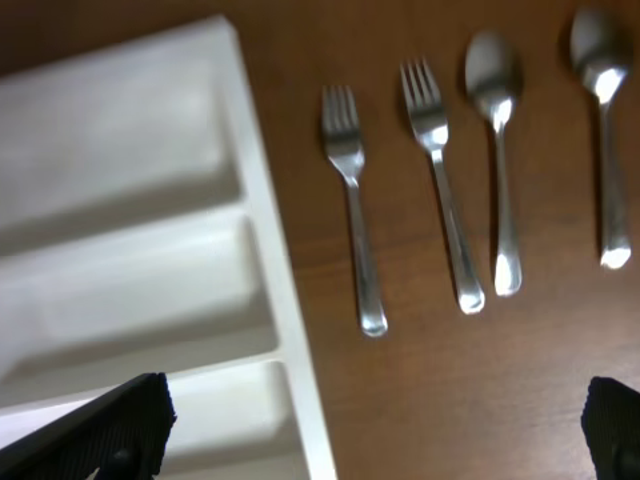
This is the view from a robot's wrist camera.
The spoon seen at x=494, y=75 — how much sideways and how much up or down to line up? (in m) Return JSON. Count right and up as positive.
Answer: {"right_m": 0.086, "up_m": 0.049}
Along the approach vector, what's the offset from the TCP to the spoon seen at x=494, y=75? (in m) Return JSON.
Answer: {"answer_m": 0.263}
